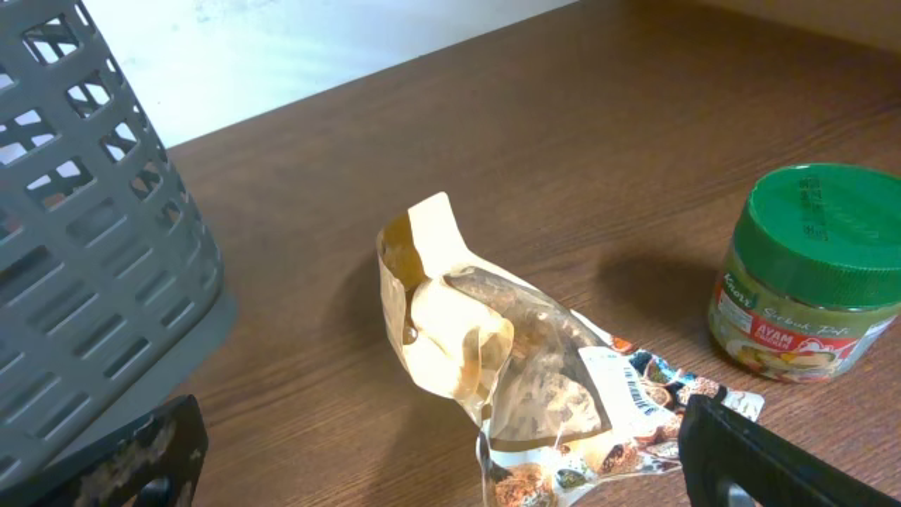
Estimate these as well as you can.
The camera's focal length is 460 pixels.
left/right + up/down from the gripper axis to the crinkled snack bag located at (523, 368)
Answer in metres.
Shift 0.034 metres right and 0.062 metres down.
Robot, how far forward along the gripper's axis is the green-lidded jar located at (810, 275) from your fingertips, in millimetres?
85 millimetres more.
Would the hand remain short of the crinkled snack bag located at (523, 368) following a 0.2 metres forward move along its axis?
no
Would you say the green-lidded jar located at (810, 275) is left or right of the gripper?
Should be right.
